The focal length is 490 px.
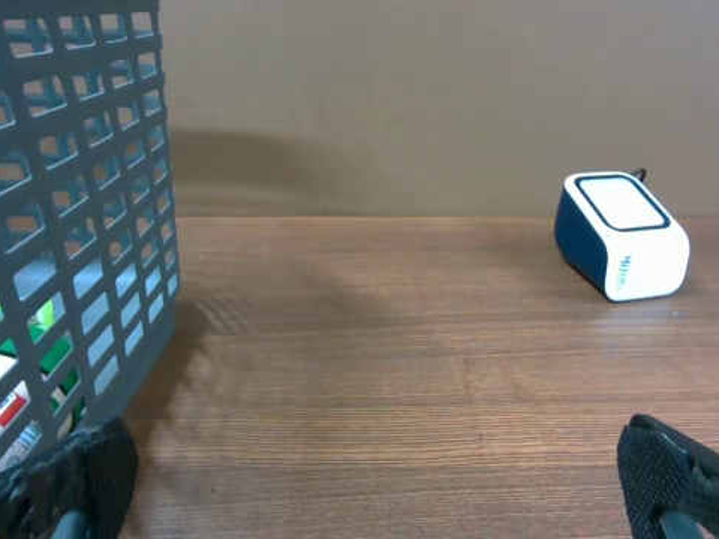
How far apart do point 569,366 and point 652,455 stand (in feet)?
1.024

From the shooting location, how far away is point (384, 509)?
269mm

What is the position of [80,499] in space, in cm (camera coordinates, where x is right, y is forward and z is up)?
(-4.6, 8.1, -3.8)

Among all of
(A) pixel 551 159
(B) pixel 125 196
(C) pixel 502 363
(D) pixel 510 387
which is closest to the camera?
(B) pixel 125 196

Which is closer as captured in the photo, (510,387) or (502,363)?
(510,387)

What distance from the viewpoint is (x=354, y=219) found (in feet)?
2.024

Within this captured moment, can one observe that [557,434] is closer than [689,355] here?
Yes

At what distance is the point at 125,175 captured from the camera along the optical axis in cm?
28.9

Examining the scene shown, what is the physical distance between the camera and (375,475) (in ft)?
0.947

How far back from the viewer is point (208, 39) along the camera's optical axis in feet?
1.728

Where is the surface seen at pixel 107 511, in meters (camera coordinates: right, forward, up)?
(-0.045, 0.088, -0.043)

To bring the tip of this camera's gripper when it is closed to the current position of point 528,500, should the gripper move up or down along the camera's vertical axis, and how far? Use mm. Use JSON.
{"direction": "down", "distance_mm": 98}

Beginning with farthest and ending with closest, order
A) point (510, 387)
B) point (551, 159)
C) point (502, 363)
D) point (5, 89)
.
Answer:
point (551, 159) > point (502, 363) > point (510, 387) > point (5, 89)

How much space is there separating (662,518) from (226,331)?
1.221ft

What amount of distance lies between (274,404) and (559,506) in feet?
0.625

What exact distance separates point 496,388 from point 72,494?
31.4 cm

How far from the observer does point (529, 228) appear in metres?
0.592

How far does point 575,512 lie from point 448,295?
0.750 ft

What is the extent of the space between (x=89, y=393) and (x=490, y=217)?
1.607 feet

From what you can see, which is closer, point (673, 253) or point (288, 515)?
point (288, 515)

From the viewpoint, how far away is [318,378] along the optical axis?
364 mm

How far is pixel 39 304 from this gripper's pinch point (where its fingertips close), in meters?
0.188

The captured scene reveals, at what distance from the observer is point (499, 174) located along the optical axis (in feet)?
1.960

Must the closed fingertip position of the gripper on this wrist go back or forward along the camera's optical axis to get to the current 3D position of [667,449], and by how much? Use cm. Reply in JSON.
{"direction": "back", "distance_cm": 1.7}

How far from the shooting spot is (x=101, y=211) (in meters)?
0.263

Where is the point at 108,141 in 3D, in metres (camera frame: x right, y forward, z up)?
(-0.135, 0.266, 0.069)

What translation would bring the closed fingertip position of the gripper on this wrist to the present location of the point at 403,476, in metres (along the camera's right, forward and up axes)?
(0.023, 0.192, -0.089)
